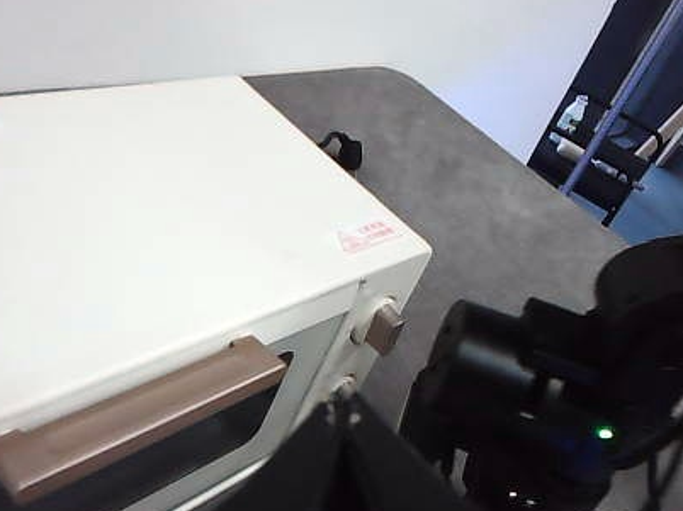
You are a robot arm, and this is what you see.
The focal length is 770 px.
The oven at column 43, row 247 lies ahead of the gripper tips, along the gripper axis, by 0.234 m.
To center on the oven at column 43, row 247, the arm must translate left.
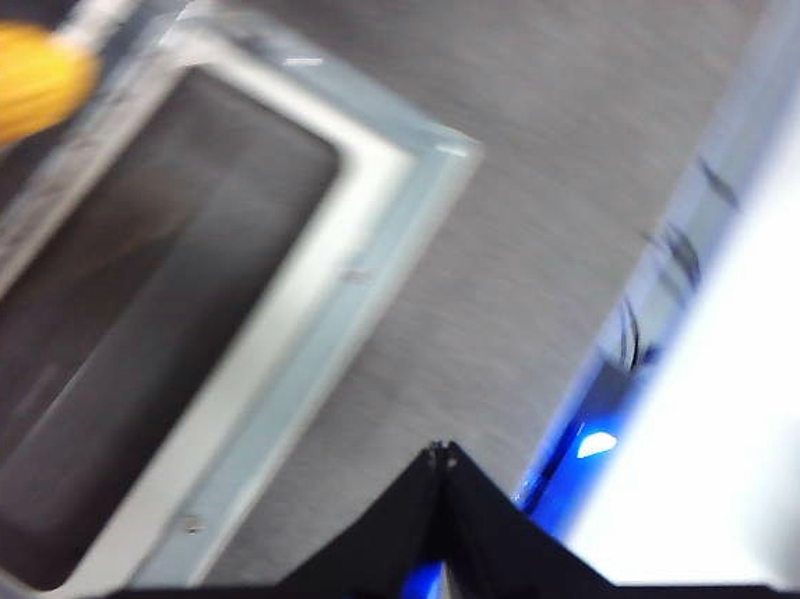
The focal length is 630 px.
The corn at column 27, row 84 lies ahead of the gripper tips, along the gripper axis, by 0.159 m.
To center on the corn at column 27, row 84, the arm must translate left.
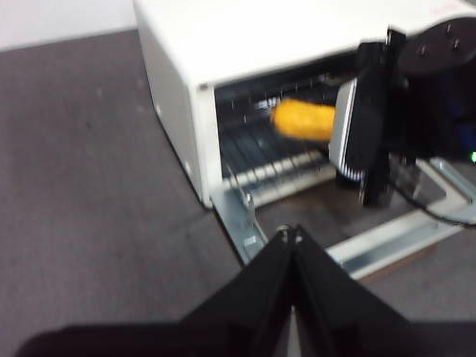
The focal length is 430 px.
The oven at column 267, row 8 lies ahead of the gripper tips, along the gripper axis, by 0.404 m.
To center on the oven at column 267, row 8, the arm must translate left.
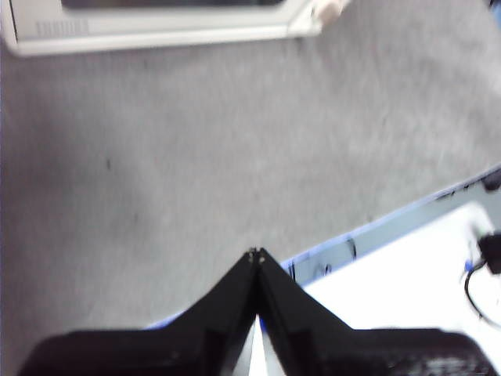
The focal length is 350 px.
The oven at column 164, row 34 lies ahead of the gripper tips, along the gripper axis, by 0.284 m.
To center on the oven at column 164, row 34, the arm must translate left.
